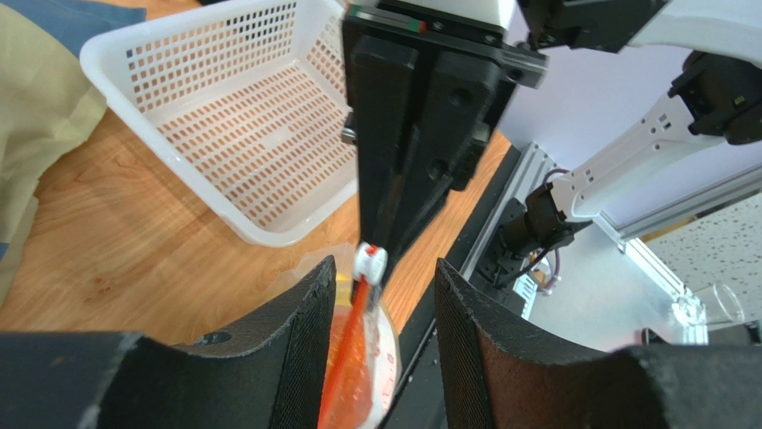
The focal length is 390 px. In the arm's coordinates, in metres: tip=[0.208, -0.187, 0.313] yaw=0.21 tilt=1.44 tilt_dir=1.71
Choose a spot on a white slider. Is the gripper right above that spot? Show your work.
White slider: pixel (371, 257)
Spot straight below the gripper: (244, 379)
Gap right in the picture ≈ 0.004 m
Gap up in the picture ≈ 0.013 m
Picture right, in the arm's axes = (cos(yaw), sin(yaw)) = (cos(0.21), sin(0.21)) = (0.978, 0.208)
Picture up, in the arm's axes = (-sin(yaw), cos(yaw)) = (-0.208, 0.978)
Move = gap right × picture right + gap up × picture up = 0.004 × (0.978, 0.208) + 0.013 × (-0.208, 0.978) = (0.001, 0.014) m
Goal = tip + move = (0.208, -0.187) + (0.001, 0.014) = (0.209, -0.173) m
Distance to move = √(0.001² + 0.014²) = 0.014 m
Lined up (within 0.02 m)? 0.014 < 0.02, so yes
